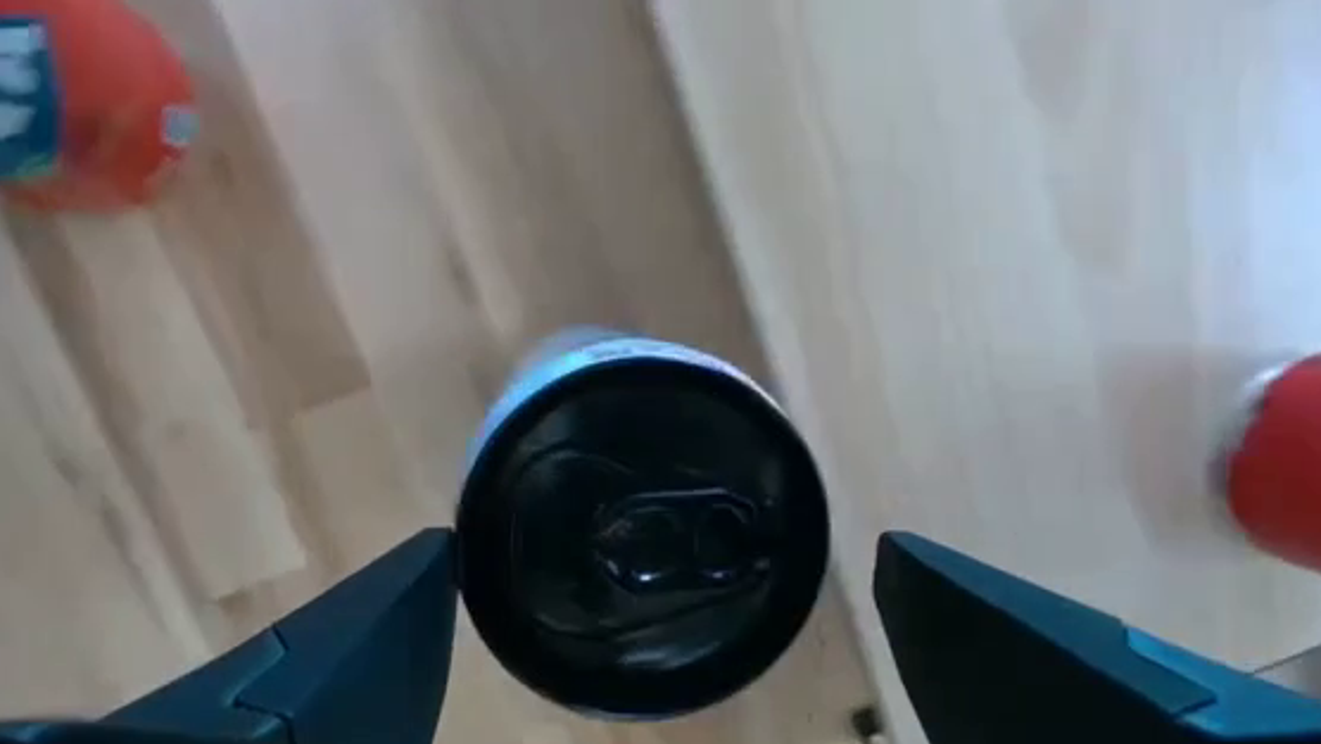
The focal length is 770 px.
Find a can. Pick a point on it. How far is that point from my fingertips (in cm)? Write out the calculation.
Where the fingertips would meet: pixel (687, 561), depth: about 10.9 cm
Can: pixel (642, 521), depth: about 11.1 cm
Ahead = object depth - fingertip depth = 11.1 - 10.9 = 0.2 cm
Right of the fingertips: about -0.6 cm
Down from the fingertips: about -0.5 cm
Total distance = sqrt(ahead^2 + right^2 + down^2) = sqrt(0.2^2 + (-0.6)^2 + (-0.5)^2) = 0.8 cm
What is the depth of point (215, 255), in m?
0.246
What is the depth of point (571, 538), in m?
0.111
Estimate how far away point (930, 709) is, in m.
0.091
